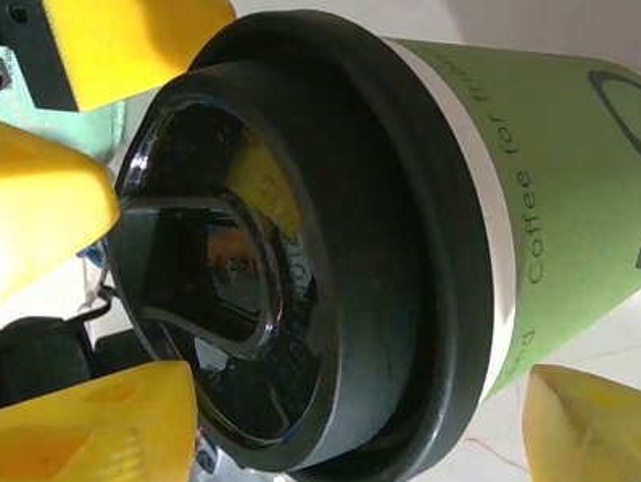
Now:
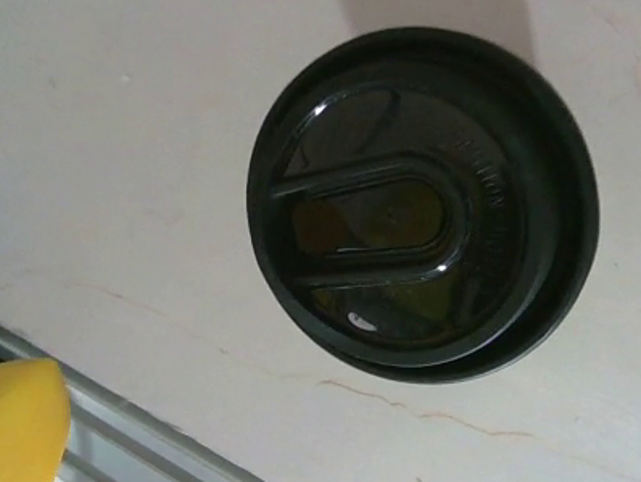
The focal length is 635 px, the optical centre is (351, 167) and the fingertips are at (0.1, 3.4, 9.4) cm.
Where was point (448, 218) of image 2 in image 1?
[262, 295]
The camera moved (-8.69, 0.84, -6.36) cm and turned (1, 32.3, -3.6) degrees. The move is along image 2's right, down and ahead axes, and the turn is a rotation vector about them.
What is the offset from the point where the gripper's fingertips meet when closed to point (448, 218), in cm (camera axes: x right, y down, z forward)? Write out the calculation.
Match in image 1: (262, 295)
Lens distortion: small
With the camera's turn undone = (262, 295) rotated by (-1, -32.3, 3.6) degrees = (-201, 326)
Disparity in x = -201 - 448 = -649 px
Pixels from centre = -201 - 351 = -552 px
Depth = (focal length * move right - pixels from centre * move ahead) / disparity = (635 * (-8.69) - (-552) * (-6.36)) / (-649) = (-5518.15 - 3510.72) / (-649) = -9028.87 / (-649) = 13.9 cm
Right of the camera = (x - centre x) * depth / focal length = (448 - 351) * 13.9 / 635 = 2.1 cm
Down from the camera = (y - centre y) * depth / focal length = (218 - 167) * 13.9 / 635 = 1.1 cm
Offset = (right, down, depth) - fingertips = (2.1, 1.1, 13.9) - (0.1, 3.4, 9.4) = (2.0, -2.3, 4.5) cm
Between the fingers? no
